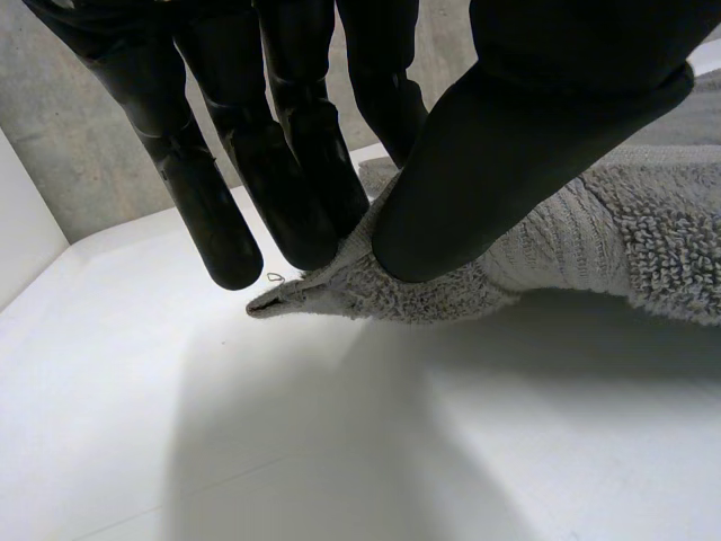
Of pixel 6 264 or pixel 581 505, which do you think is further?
pixel 6 264

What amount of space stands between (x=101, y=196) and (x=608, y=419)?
653 millimetres

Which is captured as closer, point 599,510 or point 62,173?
point 599,510

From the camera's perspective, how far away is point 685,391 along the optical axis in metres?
0.14

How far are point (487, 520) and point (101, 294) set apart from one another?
0.35 meters

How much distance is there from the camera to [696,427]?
0.12 m

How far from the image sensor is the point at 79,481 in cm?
16.7

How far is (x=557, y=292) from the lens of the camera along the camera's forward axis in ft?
0.66

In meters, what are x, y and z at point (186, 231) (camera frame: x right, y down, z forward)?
(-0.185, -0.045, 0.465)

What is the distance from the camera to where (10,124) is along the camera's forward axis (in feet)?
1.79

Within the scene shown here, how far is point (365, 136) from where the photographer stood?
2.177 feet

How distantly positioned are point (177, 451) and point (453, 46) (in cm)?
66.0

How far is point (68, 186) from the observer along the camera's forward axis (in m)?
0.58

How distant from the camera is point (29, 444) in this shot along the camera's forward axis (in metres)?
0.20

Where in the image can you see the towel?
[339,293]

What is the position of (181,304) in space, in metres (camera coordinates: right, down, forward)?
(-0.120, 0.020, 0.295)

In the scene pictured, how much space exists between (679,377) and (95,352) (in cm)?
29.3

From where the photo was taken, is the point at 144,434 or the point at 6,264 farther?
the point at 6,264
